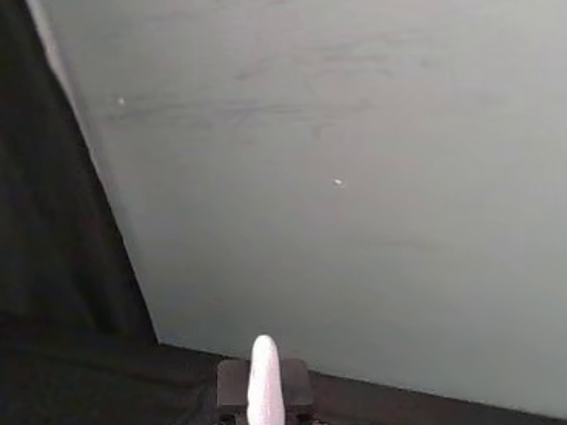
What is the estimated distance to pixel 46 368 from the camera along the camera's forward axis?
0.612m

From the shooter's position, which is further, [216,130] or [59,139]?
[59,139]

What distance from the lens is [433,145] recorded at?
715 millimetres

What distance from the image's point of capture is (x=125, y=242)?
3.401 feet

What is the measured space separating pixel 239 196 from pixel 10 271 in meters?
0.402

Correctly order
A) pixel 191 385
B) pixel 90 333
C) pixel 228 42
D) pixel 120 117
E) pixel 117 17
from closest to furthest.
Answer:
pixel 191 385 → pixel 90 333 → pixel 228 42 → pixel 117 17 → pixel 120 117

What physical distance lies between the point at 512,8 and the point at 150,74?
1.574ft

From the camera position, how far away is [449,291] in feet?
2.633

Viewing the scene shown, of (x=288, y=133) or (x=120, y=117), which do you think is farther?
(x=120, y=117)

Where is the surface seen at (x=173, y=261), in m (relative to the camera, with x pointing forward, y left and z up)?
(1.009, 0.184, -0.080)

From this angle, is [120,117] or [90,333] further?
[120,117]

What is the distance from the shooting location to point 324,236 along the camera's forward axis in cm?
84.7

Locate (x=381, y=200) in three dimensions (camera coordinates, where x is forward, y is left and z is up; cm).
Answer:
(78.1, -12.1, 1.6)

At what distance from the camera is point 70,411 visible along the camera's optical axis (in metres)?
0.548

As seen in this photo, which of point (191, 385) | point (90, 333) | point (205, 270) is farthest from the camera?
point (205, 270)

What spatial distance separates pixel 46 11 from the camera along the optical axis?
0.873 m

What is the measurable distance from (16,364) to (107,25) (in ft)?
1.565

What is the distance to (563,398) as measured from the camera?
807 millimetres

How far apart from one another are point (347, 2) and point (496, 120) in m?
0.208

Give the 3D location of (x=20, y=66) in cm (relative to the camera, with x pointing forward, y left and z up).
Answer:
(86.4, 39.6, 21.8)

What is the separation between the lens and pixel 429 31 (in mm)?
654

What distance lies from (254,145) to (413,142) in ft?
0.706

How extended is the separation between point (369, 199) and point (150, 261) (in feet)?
1.409
